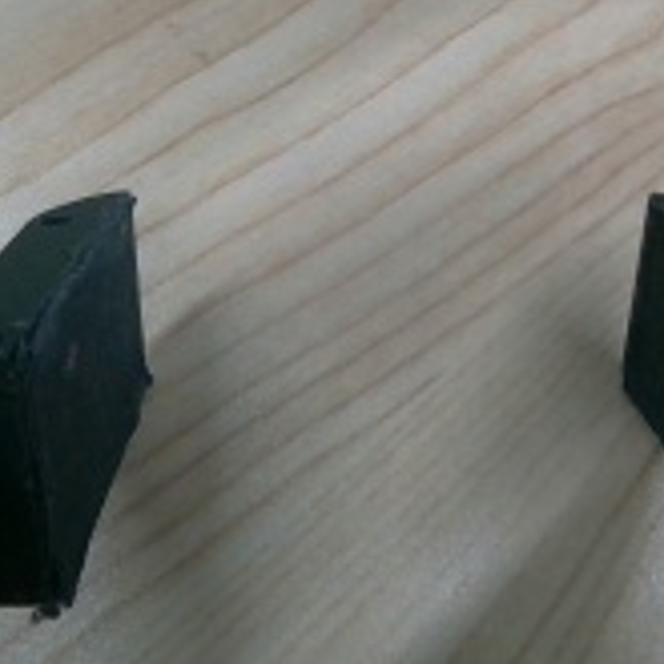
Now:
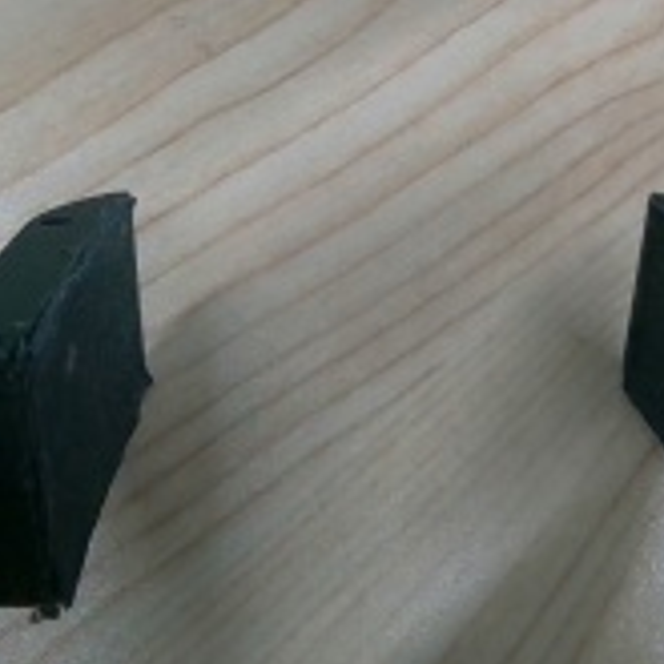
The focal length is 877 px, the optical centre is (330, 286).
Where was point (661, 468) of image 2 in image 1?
[662, 476]
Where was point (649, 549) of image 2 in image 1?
[650, 560]
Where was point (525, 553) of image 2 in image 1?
[524, 564]
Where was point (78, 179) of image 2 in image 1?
[75, 187]
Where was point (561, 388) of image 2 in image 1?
[560, 397]
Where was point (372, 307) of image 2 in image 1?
[370, 317]
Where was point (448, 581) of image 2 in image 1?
[448, 593]
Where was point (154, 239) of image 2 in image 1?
[151, 248]
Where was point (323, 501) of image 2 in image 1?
[322, 512]
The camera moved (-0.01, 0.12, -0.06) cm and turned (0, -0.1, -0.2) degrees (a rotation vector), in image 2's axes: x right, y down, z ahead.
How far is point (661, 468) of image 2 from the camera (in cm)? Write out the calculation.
Match in image 1: (662, 476)
Lens distortion: small
Corrected for the turn = (662, 476) rotated by (0, 0.1, 0.2) degrees = (663, 477)
Disparity in y = 477 − 468 = 9 px, too small to triangulate
Estimated depth ≈ 10.2 cm
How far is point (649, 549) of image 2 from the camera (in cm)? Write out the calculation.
Match in image 1: (650, 560)
Lens distortion: small
Corrected for the turn = (650, 560) rotated by (0, 0.1, 0.2) degrees = (651, 561)
Disparity in y = 561 − 549 = 12 px
Pixels from centre = 561 − 286 = 275 px
Depth = (focal length × move down − pixels from centre × move ahead) / disparity = (877 × 0.12 − 275 × (-0.06)) / 12 = (105.24 − (-16.5)) / 12 = 121.74 / 12 = 10.1 cm
